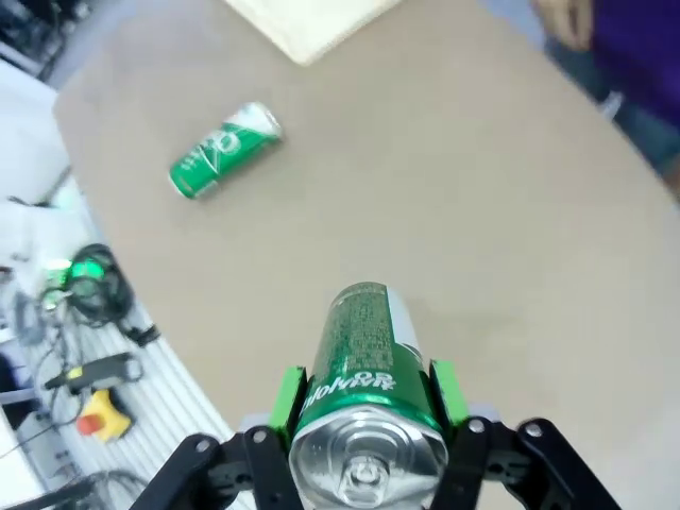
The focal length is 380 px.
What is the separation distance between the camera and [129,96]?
498 mm

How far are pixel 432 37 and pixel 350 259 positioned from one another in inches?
11.74

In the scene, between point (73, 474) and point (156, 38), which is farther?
point (73, 474)

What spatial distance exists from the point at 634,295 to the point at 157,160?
0.627 meters

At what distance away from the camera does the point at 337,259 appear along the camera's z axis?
41.4cm

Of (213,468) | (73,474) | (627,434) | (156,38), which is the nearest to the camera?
(213,468)

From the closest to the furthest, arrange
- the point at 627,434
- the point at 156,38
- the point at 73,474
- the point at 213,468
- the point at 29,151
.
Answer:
1. the point at 213,468
2. the point at 627,434
3. the point at 156,38
4. the point at 73,474
5. the point at 29,151

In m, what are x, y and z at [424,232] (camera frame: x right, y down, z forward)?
(0.088, -0.032, 0.398)

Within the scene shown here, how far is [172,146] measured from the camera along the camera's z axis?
470mm

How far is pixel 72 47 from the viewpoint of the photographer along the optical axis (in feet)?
5.779

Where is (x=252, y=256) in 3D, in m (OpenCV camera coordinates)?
(-0.103, -0.007, 0.434)

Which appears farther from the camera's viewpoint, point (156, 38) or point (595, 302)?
point (156, 38)

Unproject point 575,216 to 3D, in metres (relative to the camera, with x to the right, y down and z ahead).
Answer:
(0.258, -0.051, 0.365)

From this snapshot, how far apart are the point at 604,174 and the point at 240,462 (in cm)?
45.2

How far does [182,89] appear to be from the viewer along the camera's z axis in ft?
1.564

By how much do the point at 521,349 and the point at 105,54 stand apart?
2.591 feet

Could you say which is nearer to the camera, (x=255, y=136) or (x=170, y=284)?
(x=255, y=136)

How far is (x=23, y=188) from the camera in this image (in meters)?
1.255

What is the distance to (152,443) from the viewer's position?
0.581 metres

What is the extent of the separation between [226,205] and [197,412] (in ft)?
1.164

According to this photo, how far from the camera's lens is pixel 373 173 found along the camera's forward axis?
413mm

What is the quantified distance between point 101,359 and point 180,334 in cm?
26.9

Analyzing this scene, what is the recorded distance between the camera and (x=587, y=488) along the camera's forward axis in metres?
0.070
